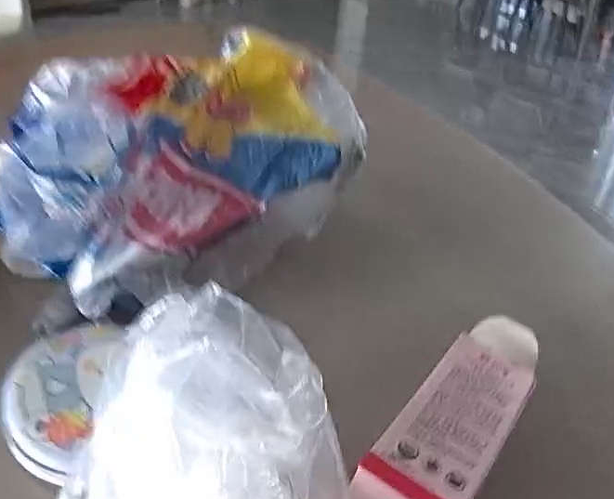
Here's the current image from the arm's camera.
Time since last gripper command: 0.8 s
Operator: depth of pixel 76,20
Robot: The camera is 2286 millimeters from pixel 76,20.
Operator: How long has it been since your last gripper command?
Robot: It has been 0.8 seconds since my last gripper command.
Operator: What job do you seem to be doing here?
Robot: Probably clearing rubbish off a table
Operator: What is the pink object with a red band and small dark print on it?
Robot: It is an open cardboard box.
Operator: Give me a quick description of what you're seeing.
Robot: I see a table holding crumpled plastic packaging, a round item with a cartoon design and a small carton, with a shiny floor beyond.
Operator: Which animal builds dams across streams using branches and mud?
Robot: The beaver
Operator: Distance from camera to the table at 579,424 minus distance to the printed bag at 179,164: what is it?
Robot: Roughly 31 millimeters farther from the camera.
